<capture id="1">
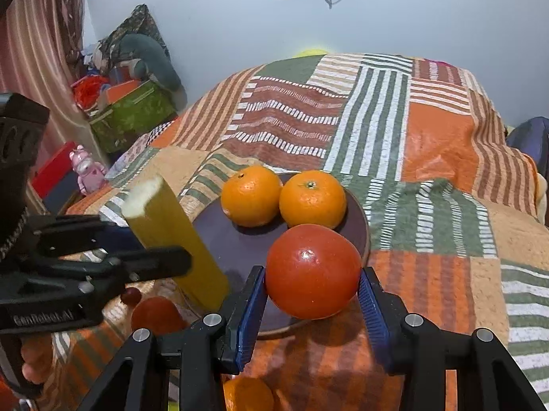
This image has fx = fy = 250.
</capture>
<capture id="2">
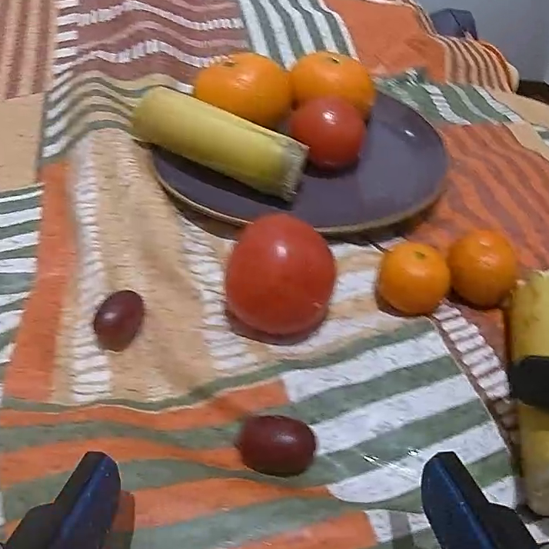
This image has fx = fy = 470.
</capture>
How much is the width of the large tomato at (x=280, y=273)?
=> The width across the large tomato at (x=280, y=273) works out to 0.045 m.
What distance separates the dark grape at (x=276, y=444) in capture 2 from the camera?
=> The dark grape at (x=276, y=444) in capture 2 is at a depth of 0.157 m.
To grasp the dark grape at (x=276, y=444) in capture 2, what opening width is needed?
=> In reality, the dark grape at (x=276, y=444) in capture 2 is 0.028 m wide.
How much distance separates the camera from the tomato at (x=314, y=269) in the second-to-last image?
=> The photo places the tomato at (x=314, y=269) in the second-to-last image at a depth of 0.101 m.
